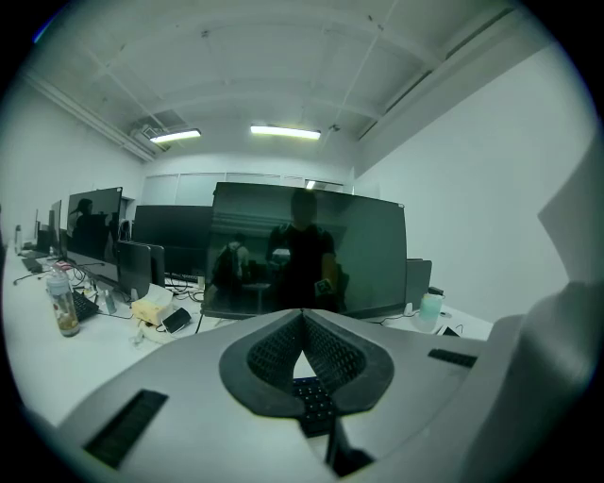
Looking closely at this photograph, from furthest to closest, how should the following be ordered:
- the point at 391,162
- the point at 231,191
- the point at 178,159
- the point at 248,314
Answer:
1. the point at 178,159
2. the point at 391,162
3. the point at 231,191
4. the point at 248,314

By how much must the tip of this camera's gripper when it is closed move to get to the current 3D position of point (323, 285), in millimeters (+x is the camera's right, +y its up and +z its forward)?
(47, -70, 265)

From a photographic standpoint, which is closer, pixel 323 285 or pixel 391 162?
pixel 323 285

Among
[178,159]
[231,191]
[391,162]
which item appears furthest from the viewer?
[178,159]

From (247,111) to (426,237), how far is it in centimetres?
401.3

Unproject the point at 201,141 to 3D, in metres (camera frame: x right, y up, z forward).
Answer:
(-2.568, 2.489, 2.762)

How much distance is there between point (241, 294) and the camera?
1.098 ft

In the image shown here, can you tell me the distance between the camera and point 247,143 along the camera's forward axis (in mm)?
2965

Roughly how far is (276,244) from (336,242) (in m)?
0.165

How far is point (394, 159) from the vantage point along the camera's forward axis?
207.6cm

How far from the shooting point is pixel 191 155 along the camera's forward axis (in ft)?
9.054

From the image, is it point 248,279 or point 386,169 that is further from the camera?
point 386,169

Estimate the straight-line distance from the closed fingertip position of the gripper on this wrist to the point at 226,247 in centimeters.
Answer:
31.4

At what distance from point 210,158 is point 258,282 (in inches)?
153.48

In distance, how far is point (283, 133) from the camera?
2.315 metres

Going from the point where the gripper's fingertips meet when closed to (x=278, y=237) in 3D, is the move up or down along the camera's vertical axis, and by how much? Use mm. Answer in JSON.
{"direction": "up", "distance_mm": 60}

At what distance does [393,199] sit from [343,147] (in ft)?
7.101

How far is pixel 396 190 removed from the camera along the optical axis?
2.053 meters

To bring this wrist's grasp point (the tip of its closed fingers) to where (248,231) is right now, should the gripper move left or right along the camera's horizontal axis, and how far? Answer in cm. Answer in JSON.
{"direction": "left", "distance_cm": 14.9}

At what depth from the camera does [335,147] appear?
3289 millimetres

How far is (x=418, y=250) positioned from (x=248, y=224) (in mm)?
2082

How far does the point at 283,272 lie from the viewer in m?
0.361

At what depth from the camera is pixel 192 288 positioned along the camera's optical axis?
0.701 metres

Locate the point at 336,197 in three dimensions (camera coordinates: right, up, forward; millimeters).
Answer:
(100, 126, 412)

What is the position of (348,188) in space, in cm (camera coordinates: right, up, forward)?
(116.2, 131.1, 342.1)

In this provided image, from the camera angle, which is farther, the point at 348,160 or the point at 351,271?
the point at 348,160

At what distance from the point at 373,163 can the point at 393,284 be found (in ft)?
10.404
